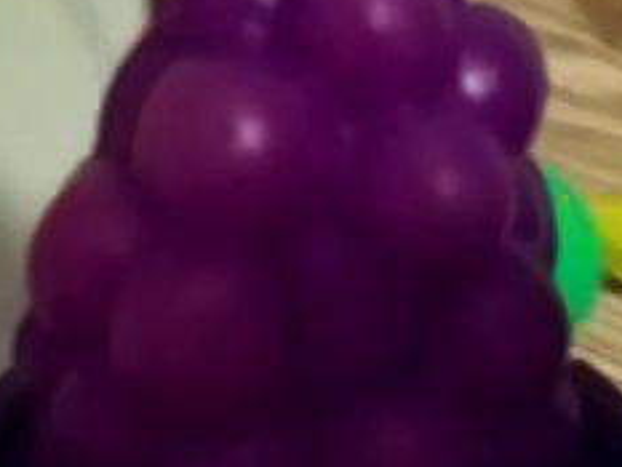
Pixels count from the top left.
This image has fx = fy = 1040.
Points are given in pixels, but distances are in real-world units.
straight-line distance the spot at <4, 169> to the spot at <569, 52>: 21.1 cm
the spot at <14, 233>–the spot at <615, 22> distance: 23.5 cm
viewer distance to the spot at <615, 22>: 37.8 cm
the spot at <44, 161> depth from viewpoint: 35.4 cm
